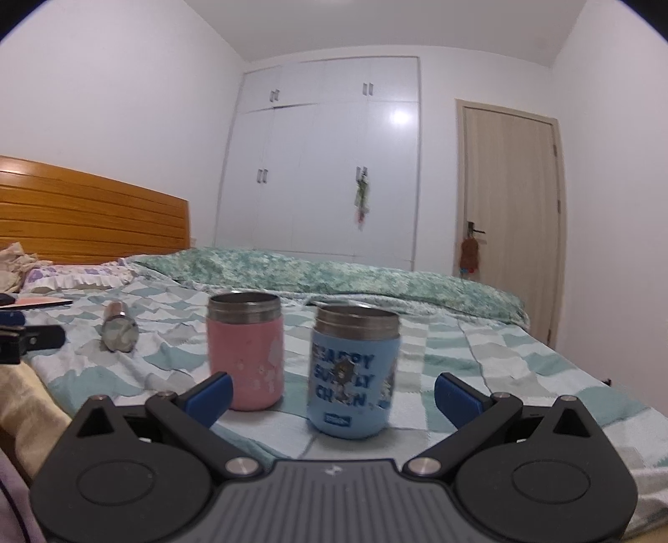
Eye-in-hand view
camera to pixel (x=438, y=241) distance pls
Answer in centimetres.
217.4 cm or so.
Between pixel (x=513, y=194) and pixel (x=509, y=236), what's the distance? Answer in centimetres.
Best guess: 34.1 cm.
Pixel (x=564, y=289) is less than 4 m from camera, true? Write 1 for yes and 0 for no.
1
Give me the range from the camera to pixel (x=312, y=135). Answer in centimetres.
I'd estimate 234.8 cm.
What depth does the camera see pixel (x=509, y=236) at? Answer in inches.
Its depth is about 80.3 in.
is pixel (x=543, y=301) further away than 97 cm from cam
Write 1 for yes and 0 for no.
1
